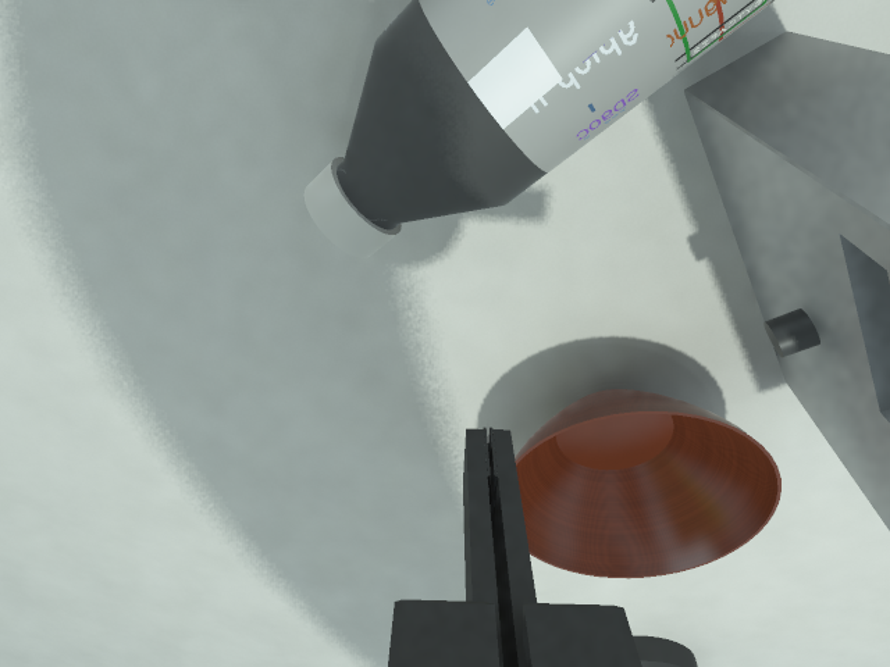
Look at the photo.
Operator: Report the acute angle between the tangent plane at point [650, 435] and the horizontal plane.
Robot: 0°
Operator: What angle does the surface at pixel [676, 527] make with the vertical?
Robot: 32°
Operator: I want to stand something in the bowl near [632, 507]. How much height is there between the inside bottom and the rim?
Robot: 1.7 inches
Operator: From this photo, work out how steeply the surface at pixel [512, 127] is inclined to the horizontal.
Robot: 15°
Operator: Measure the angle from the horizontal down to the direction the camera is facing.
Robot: 54°
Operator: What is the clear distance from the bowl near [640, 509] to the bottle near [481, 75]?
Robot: 3.4 inches
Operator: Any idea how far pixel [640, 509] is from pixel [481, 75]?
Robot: 8.9 inches
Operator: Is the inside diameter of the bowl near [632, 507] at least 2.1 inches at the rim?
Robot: Yep
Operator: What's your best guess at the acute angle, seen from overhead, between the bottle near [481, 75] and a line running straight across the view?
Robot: 41°
